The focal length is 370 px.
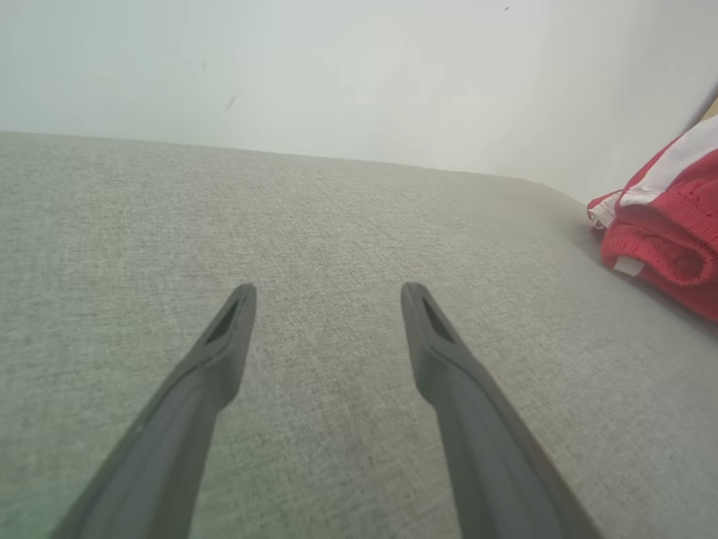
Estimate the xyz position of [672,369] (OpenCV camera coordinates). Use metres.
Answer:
(0.186, 0.060, 0.224)

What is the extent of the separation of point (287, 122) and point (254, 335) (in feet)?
1.40

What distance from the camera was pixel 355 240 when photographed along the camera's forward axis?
0.21 metres

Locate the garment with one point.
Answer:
(713, 233)

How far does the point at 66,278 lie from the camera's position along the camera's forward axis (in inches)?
4.71

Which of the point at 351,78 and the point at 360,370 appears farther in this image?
the point at 351,78

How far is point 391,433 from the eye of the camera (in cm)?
12.0

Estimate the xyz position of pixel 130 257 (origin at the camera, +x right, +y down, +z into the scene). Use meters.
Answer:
(-0.092, -0.005, 0.140)

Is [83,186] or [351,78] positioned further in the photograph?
[351,78]

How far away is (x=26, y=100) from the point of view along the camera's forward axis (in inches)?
13.03

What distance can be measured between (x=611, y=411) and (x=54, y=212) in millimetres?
267

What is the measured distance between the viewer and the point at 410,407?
0.13 m

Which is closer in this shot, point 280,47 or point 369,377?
point 369,377

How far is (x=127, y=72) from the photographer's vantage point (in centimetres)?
36.6

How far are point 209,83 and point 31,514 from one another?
1.481 feet

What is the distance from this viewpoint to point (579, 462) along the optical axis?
0.14 metres

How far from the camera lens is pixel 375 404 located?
0.415ft

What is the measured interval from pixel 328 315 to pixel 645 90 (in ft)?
3.48
